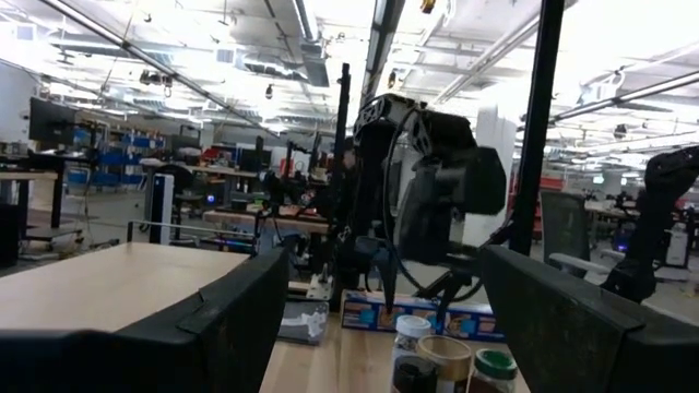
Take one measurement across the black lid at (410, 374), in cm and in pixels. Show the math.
Physical size ≈ 4.3 cm
Opposite edges: (393, 374), (437, 374)
Size in the image = 437 - 393 = 44 px
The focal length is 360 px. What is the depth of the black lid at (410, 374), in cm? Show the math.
Distance from the camera = focal length × physical size / size in the image = 360 × 4.3 / 44 = 35.2 cm
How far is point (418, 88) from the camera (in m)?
5.077
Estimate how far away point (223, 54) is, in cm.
477.2
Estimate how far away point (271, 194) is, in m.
2.547
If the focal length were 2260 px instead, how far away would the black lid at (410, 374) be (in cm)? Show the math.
Distance from the camera = focal length × physical size / size in the image = 2260 × 4.3 / 44 = 220.9 cm
